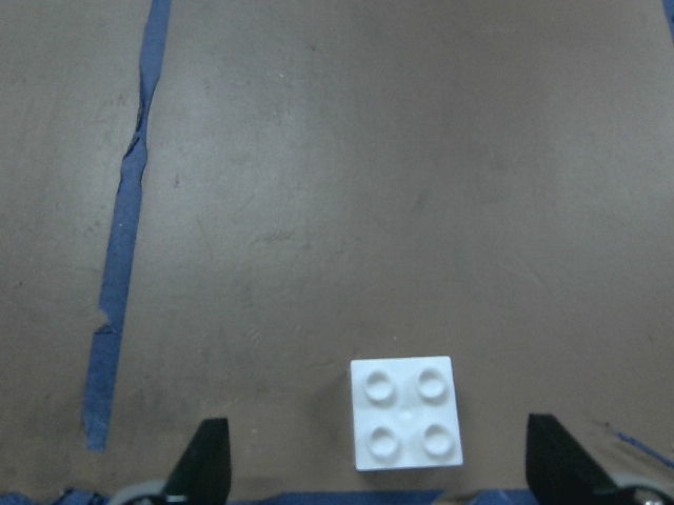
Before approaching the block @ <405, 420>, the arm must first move 0.3 inches to the right and 0.4 inches up.
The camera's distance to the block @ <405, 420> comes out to 5.8 inches.
